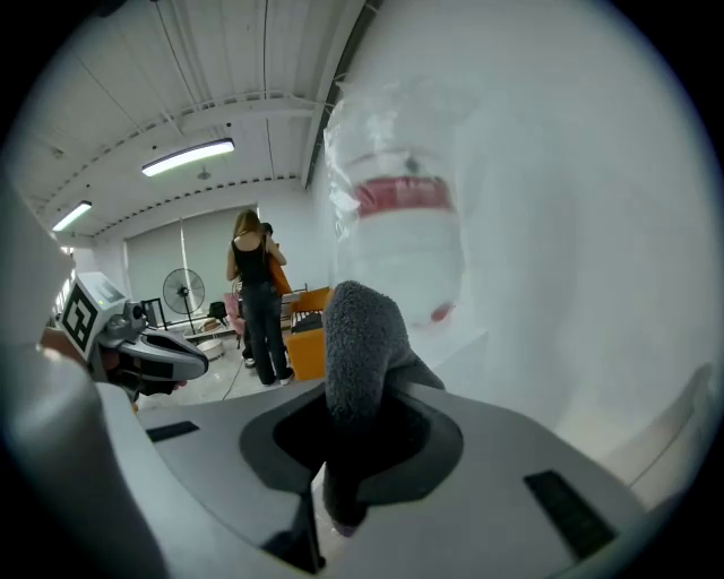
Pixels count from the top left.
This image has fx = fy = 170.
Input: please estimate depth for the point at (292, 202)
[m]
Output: 3.01
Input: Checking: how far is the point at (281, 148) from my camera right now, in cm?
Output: 195
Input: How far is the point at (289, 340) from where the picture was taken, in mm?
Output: 1209
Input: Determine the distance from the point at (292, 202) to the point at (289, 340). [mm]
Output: 2882
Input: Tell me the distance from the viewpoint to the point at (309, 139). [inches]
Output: 67
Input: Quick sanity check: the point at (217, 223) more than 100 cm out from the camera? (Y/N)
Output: Y
